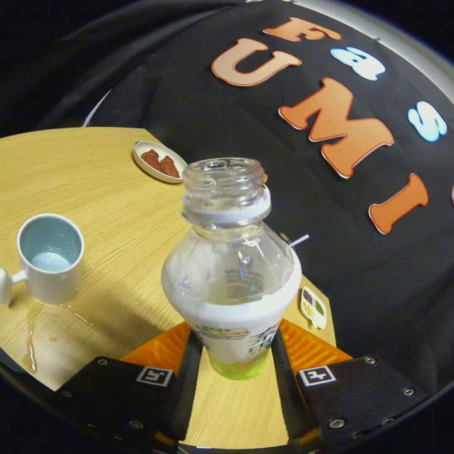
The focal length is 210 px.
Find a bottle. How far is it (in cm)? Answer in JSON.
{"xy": [232, 265], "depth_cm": 7.8}
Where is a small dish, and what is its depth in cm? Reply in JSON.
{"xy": [159, 162], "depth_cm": 61.6}
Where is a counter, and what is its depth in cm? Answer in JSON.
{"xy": [93, 183], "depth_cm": 38.4}
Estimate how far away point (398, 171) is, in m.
0.55
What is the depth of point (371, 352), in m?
0.71
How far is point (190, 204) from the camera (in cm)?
7.3
